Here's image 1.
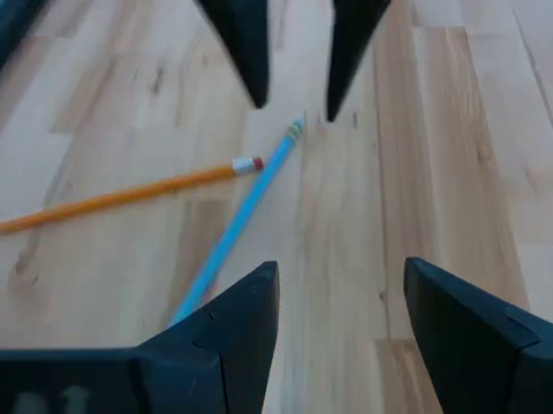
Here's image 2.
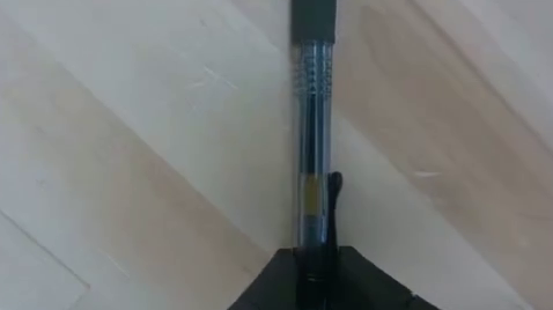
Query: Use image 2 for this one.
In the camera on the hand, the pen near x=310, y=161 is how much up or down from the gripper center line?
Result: Approximately 3.0 cm up.
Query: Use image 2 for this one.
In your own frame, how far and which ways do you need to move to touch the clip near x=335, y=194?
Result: I'd say 0.4 cm right, 2.0 cm up and 0.0 cm back.
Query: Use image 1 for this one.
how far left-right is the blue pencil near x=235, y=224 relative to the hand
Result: 5.5 cm left or so.
